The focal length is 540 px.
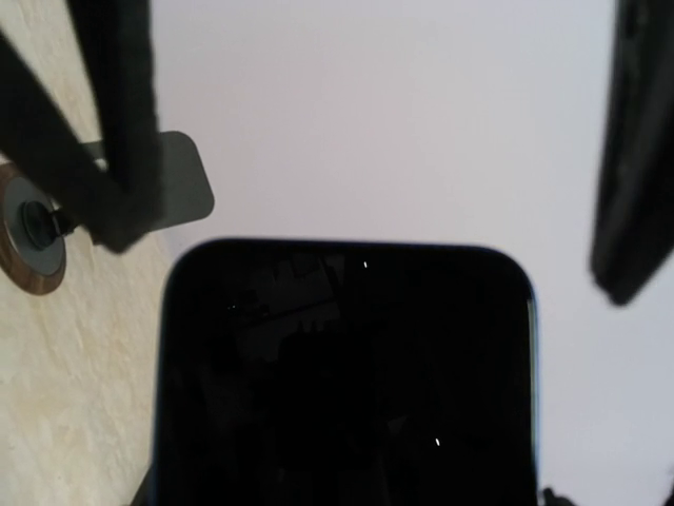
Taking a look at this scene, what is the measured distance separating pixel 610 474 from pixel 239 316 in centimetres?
82.5

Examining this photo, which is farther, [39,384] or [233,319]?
[39,384]

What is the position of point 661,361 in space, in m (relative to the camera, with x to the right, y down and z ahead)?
(0.489, 0.159, 0.713)

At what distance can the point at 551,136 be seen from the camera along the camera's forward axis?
696mm

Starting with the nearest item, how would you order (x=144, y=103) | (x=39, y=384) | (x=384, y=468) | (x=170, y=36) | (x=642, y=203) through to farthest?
(x=642, y=203) → (x=384, y=468) → (x=144, y=103) → (x=39, y=384) → (x=170, y=36)

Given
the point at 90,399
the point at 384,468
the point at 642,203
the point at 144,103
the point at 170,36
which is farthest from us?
the point at 170,36

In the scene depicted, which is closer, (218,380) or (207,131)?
(218,380)

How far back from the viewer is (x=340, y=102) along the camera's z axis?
686mm

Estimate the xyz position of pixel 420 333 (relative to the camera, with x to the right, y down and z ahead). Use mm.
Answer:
(16, 14, 93)

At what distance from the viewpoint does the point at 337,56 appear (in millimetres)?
684

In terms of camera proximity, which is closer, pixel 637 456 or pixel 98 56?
pixel 98 56

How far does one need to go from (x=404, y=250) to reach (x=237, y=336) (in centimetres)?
3.4

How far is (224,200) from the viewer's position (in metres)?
0.686

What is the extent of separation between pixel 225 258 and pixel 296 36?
0.651 meters

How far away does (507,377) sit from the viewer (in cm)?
9.1

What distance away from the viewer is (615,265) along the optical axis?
69 millimetres

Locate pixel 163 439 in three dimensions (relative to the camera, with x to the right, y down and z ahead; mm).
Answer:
(-30, 33, 92)

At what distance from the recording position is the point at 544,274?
703mm

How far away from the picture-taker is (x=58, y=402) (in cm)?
31.8

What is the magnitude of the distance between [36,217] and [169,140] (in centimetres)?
10.6

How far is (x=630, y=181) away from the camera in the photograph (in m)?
0.066

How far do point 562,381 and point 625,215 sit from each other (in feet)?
2.389

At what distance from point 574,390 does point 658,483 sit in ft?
0.763
